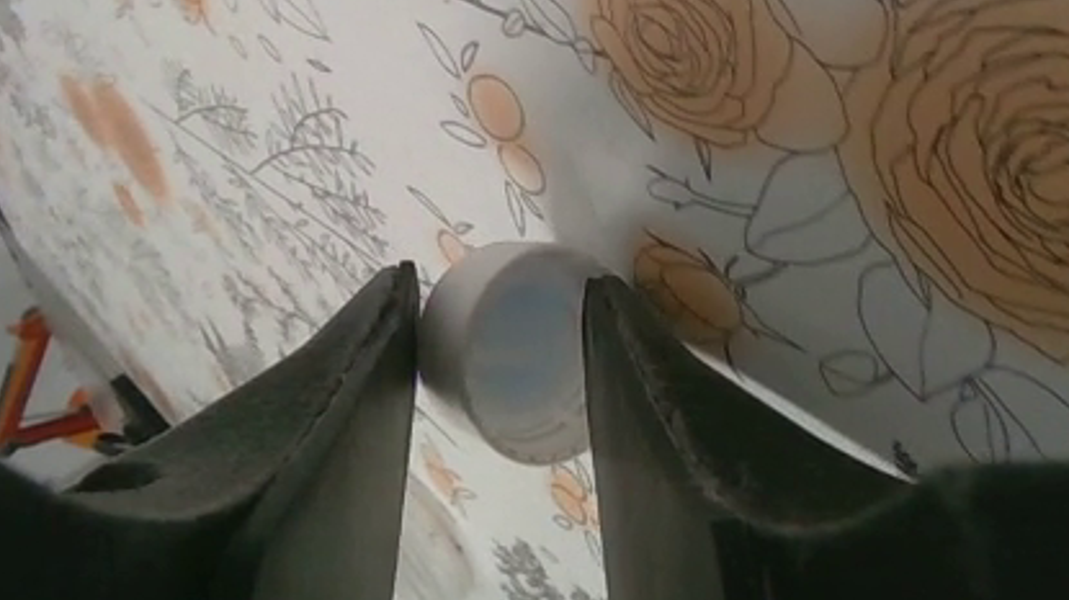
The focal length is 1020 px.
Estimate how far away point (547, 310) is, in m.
0.139
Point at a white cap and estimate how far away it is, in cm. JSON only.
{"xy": [501, 343], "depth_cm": 13.6}
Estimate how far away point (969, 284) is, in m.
0.101
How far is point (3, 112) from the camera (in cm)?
48.7
